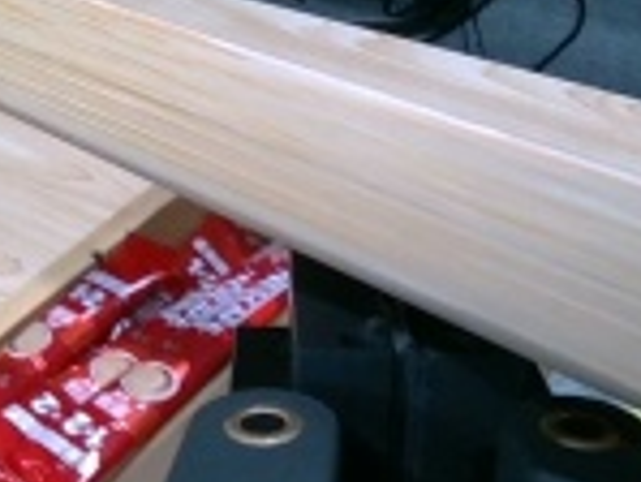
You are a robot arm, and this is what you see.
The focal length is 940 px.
whether the surface at [105, 367] is farther from the viewer than the surface at [488, 277]
Yes or no? Yes
Order the surface at [544, 6] and the surface at [531, 445] by distance to the camera: which is closest? The surface at [531, 445]
how much deeper in the frame is the surface at [423, 36] than the surface at [565, 359] 162.3 centimeters
What is the depth value of the surface at [402, 247]? 7.3 centimeters
Measure the straight-line distance from the surface at [488, 277] to the surface at [423, 36]. 167.0 centimeters
